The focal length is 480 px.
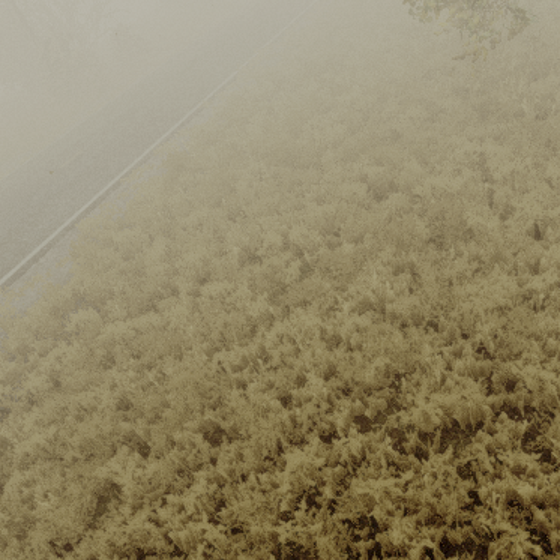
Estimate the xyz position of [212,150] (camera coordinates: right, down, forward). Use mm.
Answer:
(-1867, -3579, 13536)

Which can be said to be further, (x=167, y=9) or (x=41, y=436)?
(x=167, y=9)

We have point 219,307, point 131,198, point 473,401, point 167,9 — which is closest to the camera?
point 473,401

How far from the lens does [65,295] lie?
994 centimetres

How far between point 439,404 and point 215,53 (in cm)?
2265

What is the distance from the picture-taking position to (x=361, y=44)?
687 inches

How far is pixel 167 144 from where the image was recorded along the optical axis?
15.9m

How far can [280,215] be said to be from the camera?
33.9 feet

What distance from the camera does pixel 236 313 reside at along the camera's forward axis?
8.00m

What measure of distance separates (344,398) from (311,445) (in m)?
0.79

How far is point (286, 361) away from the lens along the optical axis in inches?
271

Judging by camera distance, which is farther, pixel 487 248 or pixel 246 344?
pixel 246 344

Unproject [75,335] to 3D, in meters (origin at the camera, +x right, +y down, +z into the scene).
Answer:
(-3.65, 1.00, 8.67)

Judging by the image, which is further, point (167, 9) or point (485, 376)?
point (167, 9)

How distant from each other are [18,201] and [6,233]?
223 cm

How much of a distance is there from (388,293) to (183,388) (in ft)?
11.0

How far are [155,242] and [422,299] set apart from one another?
582 centimetres

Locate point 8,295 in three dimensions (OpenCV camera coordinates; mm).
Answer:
(-6292, 358, 11290)

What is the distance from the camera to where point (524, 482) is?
462 cm

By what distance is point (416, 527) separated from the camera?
15.8 feet

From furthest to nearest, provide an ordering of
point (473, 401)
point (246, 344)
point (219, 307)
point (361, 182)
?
point (361, 182)
point (219, 307)
point (246, 344)
point (473, 401)

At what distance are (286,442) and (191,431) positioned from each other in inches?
55.1

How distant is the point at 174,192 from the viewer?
12.5 meters
